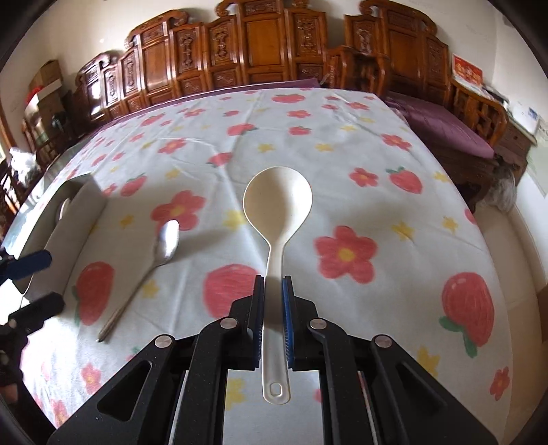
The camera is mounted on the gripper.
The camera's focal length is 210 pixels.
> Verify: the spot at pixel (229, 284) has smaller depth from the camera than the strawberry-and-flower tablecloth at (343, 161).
yes
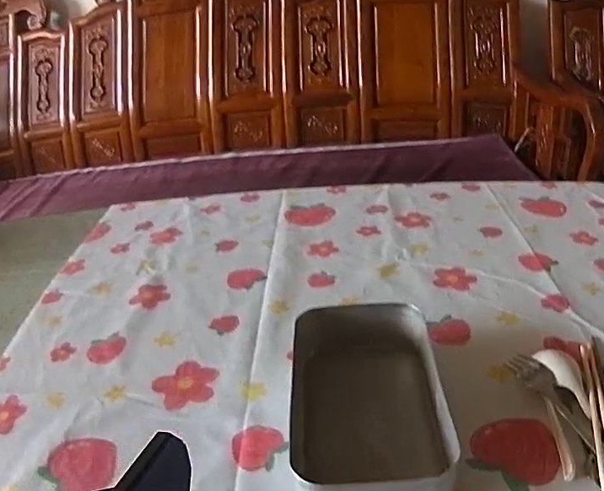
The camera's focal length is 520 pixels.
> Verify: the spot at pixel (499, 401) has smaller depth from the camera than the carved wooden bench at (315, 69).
yes
